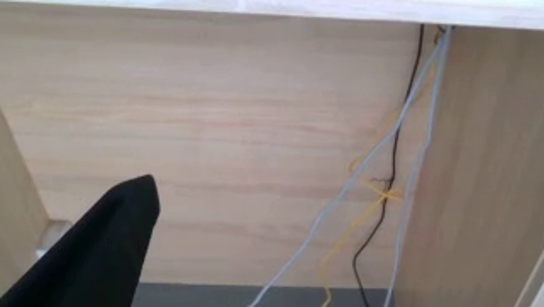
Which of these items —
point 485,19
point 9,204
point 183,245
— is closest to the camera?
point 485,19

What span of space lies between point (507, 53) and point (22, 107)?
79.0cm

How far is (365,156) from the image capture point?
1.021 meters

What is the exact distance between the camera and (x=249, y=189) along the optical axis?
110.5 cm

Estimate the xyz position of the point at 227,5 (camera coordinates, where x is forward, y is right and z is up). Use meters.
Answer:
(0.322, -0.022, 0.078)

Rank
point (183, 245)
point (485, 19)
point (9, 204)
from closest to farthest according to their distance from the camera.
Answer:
point (485, 19)
point (9, 204)
point (183, 245)

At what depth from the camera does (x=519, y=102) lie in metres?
0.562

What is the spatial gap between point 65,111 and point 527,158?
77.4cm

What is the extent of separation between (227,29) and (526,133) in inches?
19.72

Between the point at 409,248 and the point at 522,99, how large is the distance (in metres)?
0.573

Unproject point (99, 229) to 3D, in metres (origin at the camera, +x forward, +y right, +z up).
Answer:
(0.112, -0.032, -0.015)

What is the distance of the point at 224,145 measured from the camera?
3.414 feet

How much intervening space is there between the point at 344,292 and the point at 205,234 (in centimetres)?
33.5

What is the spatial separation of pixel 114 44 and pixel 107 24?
3.3 cm

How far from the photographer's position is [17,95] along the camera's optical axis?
3.319 feet

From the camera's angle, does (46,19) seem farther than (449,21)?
Yes

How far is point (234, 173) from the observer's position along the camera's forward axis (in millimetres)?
1082

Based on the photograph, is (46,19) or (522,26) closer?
(522,26)

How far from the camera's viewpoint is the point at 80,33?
92.7 cm

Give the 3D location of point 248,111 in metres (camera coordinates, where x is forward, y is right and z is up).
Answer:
(0.987, -0.035, 0.069)

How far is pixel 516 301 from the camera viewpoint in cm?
53.3

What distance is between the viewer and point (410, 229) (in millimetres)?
1067
